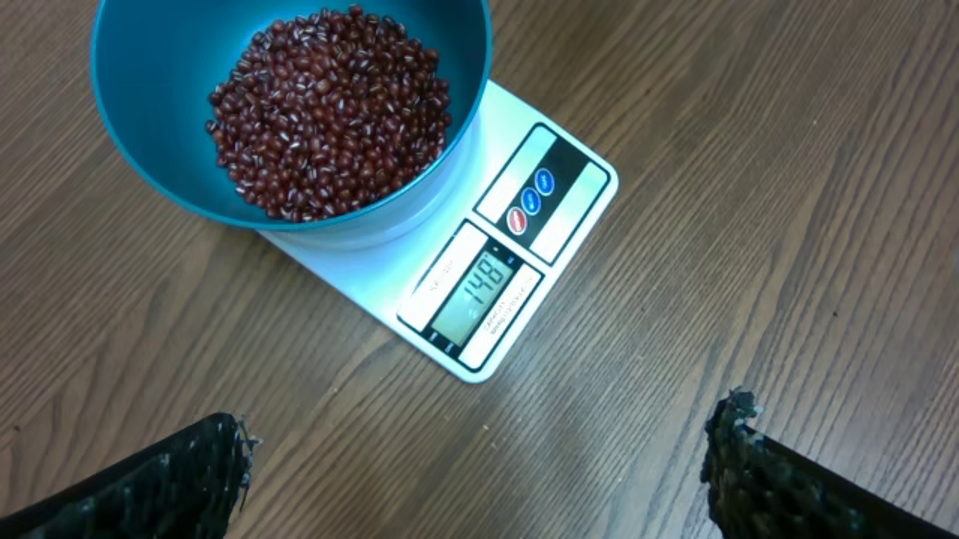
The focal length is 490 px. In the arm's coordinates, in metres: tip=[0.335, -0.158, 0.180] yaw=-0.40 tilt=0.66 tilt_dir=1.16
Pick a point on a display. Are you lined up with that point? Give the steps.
Display: pixel (471, 300)
Where the gripper would land, going straight down: (476, 396)
Gap right in the image ≈ -0.004 m
Gap up in the image ≈ 0.053 m
Image right, in the arm's axes = (cos(yaw), sin(yaw)) = (cos(-0.40), sin(-0.40)) = (0.921, -0.389)
Image up, in the arm's axes = (-sin(yaw), cos(yaw)) = (0.389, 0.921)
Move = gap right × image right + gap up × image up = -0.004 × (0.921, -0.389) + 0.053 × (0.389, 0.921) = (0.017, 0.050) m
Target = tip + move = (0.335, -0.158) + (0.017, 0.050) = (0.352, -0.108) m
Distance to move = √(0.017² + 0.050²) = 0.053 m
Lined up (within 0.02 m)? 0.053 ≥ 0.02, so no
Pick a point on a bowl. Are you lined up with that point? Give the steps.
Bowl: pixel (168, 45)
Where the gripper would land, going straight down: (476, 396)
Gap right in the image ≈ -0.150 m
Gap up in the image ≈ 0.164 m
Image right, in the arm's axes = (cos(yaw), sin(yaw)) = (cos(-0.40), sin(-0.40)) = (0.921, -0.389)
Image up, in the arm's axes = (-sin(yaw), cos(yaw)) = (0.389, 0.921)
Move = gap right × image right + gap up × image up = -0.150 × (0.921, -0.389) + 0.164 × (0.389, 0.921) = (-0.074, 0.209) m
Target = tip + move = (0.335, -0.158) + (-0.074, 0.209) = (0.261, 0.051) m
Distance to move = √((-0.074)² + 0.209²) = 0.222 m
Lined up (within 0.02 m)? 0.222 ≥ 0.02, so no
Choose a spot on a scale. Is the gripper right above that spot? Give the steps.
Scale: pixel (451, 261)
Where the gripper would land, going straight down: (476, 396)
Gap right in the image ≈ -0.015 m
Gap up in the image ≈ 0.073 m
Image right, in the arm's axes = (cos(yaw), sin(yaw)) = (cos(-0.40), sin(-0.40)) = (0.921, -0.389)
Image up, in the arm's axes = (-sin(yaw), cos(yaw)) = (0.389, 0.921)
Move = gap right × image right + gap up × image up = -0.015 × (0.921, -0.389) + 0.073 × (0.389, 0.921) = (0.015, 0.073) m
Target = tip + move = (0.335, -0.158) + (0.015, 0.073) = (0.350, -0.085) m
Distance to move = √(0.015² + 0.073²) = 0.075 m
Lined up (within 0.02 m)? 0.075 ≥ 0.02, so no
